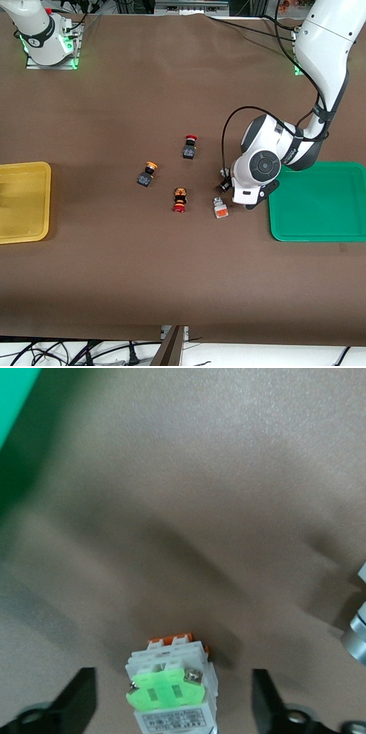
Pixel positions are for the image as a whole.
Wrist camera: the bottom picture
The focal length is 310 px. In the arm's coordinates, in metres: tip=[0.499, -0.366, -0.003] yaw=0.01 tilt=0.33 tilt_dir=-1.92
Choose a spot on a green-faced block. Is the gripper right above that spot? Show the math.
Green-faced block: at (170, 701)
Where the gripper would land: (174, 679)
Error right in the image ≈ 0.002 m
Error up in the image ≈ 0.002 m
Image right, in the arm's axes = (cos(yaw), sin(yaw)) = (cos(0.01), sin(0.01)) = (1.000, 0.010)
Image up, in the arm's axes = (-sin(yaw), cos(yaw)) = (-0.010, 1.000)
Move = error right × image right + error up × image up = 0.002 × (1.000, 0.010) + 0.002 × (-0.010, 1.000) = (0.002, 0.002) m
New position = tip + move = (0.499, -0.366) + (0.002, 0.002) = (0.501, -0.364) m
Distance to move = √(0.002² + 0.002²) = 0.003 m
Lined up (within 0.02 m)? 0.003 < 0.02, so yes
